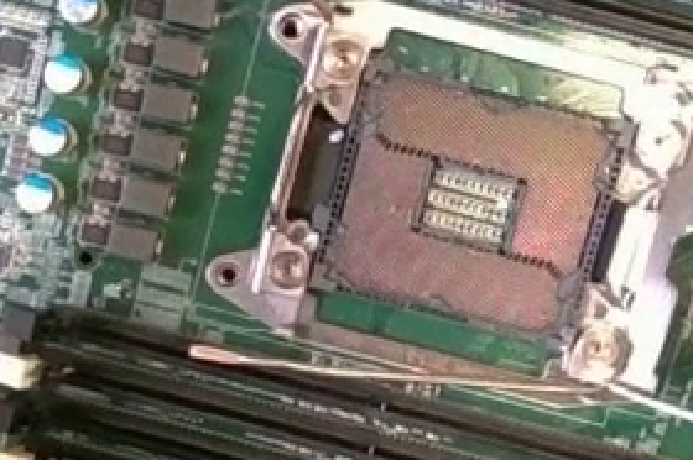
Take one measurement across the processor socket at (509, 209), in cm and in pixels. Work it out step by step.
True size ≈ 8.4 cm
Opposite edges: (285, 149), (670, 253)
Size in pixels = sqrt((670 - 285)^2 + (253 - 149)^2) = 399 px
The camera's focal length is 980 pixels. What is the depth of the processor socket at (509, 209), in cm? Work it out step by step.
Distance from the camera = focal length * true size / size in pixels = 980 * 8.4 / 399 = 20.6 cm
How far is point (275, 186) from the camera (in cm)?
20.7
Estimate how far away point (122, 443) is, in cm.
21.9
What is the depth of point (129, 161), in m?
0.216
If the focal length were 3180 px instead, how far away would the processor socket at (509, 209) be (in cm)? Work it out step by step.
Distance from the camera = focal length * true size / size in pixels = 3180 * 8.4 / 399 = 66.9 cm
